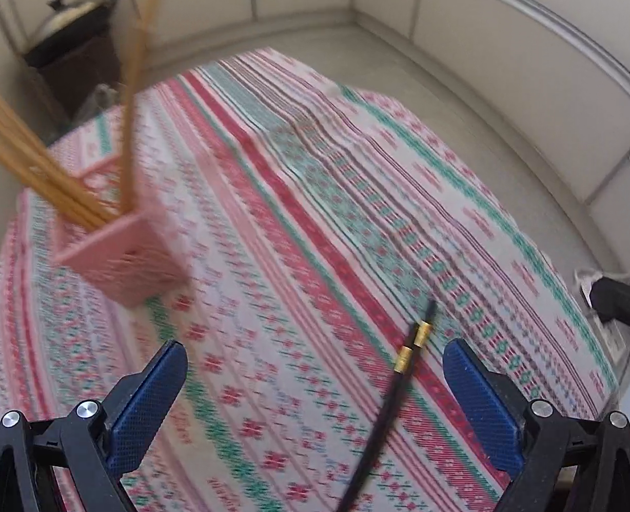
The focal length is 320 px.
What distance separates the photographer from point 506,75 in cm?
57.7

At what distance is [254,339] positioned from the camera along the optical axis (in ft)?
0.748

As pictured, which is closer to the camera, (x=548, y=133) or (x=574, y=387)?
(x=574, y=387)

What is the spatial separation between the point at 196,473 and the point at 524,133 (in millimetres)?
881

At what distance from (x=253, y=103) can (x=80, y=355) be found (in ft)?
1.100

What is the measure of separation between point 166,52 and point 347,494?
1.266 meters

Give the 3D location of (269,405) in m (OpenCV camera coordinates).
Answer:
(-0.032, 0.106, 0.205)

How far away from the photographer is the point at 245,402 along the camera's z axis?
0.673ft

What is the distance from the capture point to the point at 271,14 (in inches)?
36.12

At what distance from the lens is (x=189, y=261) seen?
0.259m

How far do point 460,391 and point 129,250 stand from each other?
0.642 feet

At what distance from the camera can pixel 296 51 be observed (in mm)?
933

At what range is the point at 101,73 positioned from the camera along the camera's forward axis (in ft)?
2.022

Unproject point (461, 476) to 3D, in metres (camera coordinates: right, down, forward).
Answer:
(0.108, 0.163, 0.173)

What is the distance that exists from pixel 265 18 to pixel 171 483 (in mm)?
1298

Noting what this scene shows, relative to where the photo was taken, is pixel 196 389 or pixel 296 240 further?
pixel 296 240

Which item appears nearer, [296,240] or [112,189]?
[112,189]

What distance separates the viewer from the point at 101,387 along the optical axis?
20.2cm

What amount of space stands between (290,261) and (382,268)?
2.99 inches

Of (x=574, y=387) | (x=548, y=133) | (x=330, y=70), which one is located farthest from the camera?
(x=330, y=70)

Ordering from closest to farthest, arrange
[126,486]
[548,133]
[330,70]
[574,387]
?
[126,486], [574,387], [548,133], [330,70]

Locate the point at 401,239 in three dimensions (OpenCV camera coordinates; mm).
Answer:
(75, -14, 269)

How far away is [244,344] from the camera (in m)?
0.226
